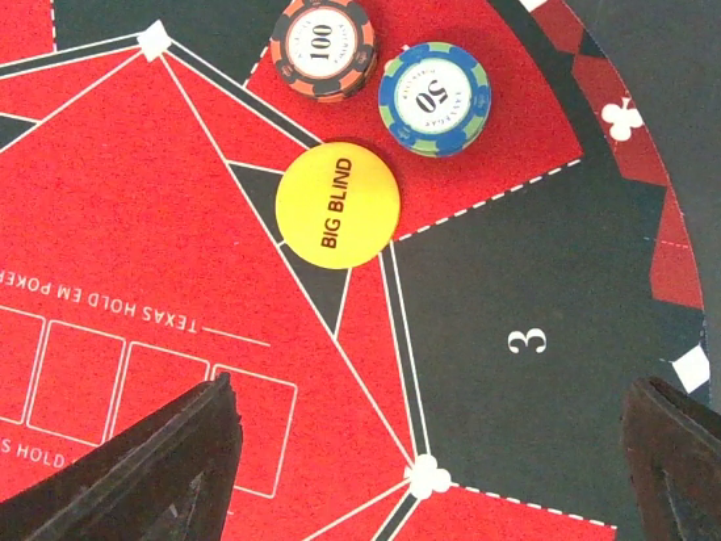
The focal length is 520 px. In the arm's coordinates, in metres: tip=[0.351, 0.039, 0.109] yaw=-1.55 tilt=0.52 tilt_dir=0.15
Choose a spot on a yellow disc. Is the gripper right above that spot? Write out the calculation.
Yellow disc: at (336, 206)
Going straight down, the gripper lands at: (448, 332)
Gap right in the image ≈ -0.042 m
Gap up in the image ≈ 0.047 m
Image right, in the arm's axes = (cos(yaw), sin(yaw)) = (cos(-1.55), sin(-1.55)) = (0.021, -1.000)
Image up, in the arm's axes = (-sin(yaw), cos(yaw)) = (1.000, 0.021)
Move = gap right × image right + gap up × image up = -0.042 × (0.021, -1.000) + 0.047 × (1.000, 0.021) = (0.046, 0.043) m
Goal = tip + move = (0.351, 0.039) + (0.046, 0.043) = (0.397, 0.082) m
Length of the move = √(0.046² + 0.043²) = 0.063 m
Lined up (within 0.02 m)? 0.063 ≥ 0.02, so no
